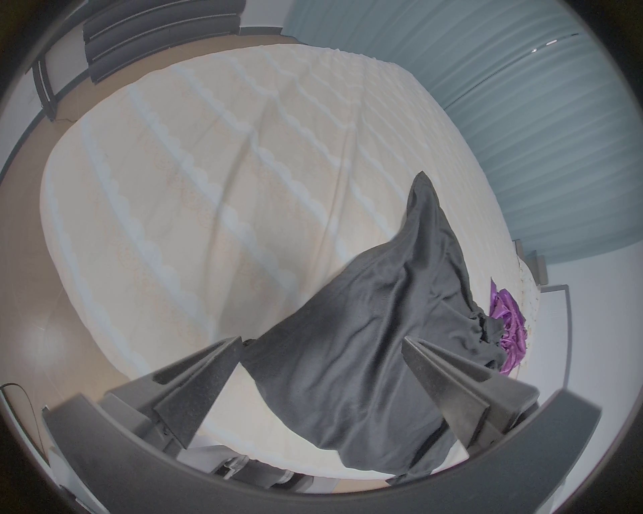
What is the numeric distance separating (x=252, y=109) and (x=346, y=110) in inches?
6.37

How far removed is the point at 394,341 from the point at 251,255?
0.596 feet

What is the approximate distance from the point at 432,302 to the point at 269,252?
0.241 metres

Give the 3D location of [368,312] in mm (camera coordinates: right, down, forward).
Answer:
(51, 60, 178)

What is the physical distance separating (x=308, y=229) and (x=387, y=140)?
0.824 ft

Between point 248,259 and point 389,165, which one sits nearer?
point 248,259

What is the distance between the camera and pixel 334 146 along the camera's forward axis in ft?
0.685

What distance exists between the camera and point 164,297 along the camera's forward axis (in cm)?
10.7

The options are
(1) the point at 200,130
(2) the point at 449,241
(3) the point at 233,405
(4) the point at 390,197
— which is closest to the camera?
(3) the point at 233,405

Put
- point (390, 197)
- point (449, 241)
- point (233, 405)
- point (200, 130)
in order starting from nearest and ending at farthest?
point (233, 405)
point (200, 130)
point (390, 197)
point (449, 241)

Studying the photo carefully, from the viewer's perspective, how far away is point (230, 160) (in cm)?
14.8

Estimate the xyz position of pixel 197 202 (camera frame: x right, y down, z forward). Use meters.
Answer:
(-0.108, -0.048, 0.129)

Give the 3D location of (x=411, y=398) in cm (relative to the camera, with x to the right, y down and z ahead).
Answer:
(13.1, 20.5, 19.1)

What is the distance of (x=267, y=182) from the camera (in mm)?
162

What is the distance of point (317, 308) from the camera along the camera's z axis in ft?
0.494

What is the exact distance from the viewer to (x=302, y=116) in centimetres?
19.6

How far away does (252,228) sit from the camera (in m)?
0.148

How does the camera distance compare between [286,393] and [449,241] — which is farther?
[449,241]

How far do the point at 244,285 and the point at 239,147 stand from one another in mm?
141

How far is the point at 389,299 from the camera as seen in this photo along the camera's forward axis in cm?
19.5

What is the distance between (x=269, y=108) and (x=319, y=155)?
3.69 inches

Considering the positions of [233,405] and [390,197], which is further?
[390,197]

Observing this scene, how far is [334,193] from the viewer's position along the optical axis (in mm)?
195
